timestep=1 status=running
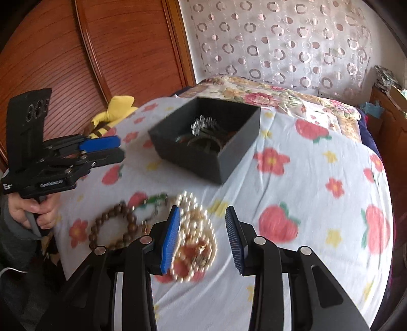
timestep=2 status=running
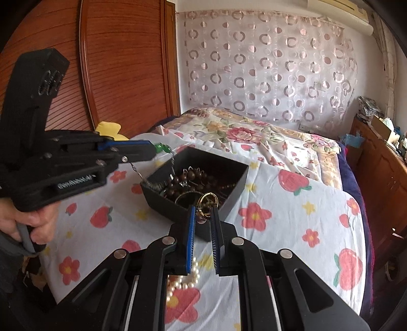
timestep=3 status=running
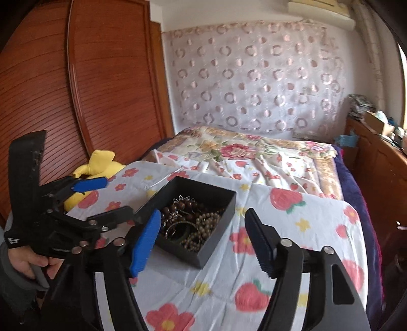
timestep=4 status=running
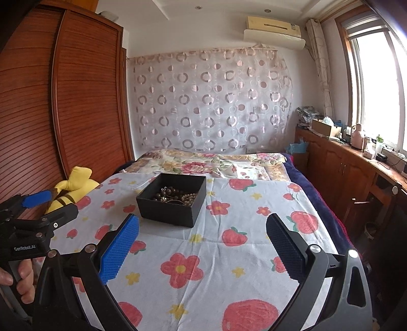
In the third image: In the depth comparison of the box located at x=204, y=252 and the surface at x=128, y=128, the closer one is the box located at x=204, y=252.
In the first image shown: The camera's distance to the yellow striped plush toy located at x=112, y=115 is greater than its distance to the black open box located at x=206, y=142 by 37.1cm.
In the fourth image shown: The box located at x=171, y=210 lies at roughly 29.8cm from the camera.
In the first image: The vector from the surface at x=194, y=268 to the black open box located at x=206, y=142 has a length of 18.0cm.
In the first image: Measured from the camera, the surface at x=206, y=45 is 160.9cm away.
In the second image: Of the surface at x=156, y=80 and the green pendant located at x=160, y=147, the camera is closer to the green pendant located at x=160, y=147.
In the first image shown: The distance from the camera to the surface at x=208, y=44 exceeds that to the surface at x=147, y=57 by 77.3cm.
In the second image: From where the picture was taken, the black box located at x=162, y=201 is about 21.1cm away.
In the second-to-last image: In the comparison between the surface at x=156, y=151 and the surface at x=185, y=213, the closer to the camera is the surface at x=185, y=213.
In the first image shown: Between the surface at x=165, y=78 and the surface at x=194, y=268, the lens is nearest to the surface at x=194, y=268.
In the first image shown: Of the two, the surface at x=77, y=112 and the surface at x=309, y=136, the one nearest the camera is the surface at x=309, y=136.
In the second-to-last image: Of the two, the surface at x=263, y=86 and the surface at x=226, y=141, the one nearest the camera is the surface at x=226, y=141.
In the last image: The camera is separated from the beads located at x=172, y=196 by 39.3cm.
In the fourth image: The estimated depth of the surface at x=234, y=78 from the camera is 179.4cm.
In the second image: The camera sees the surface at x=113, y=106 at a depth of 79.4cm.
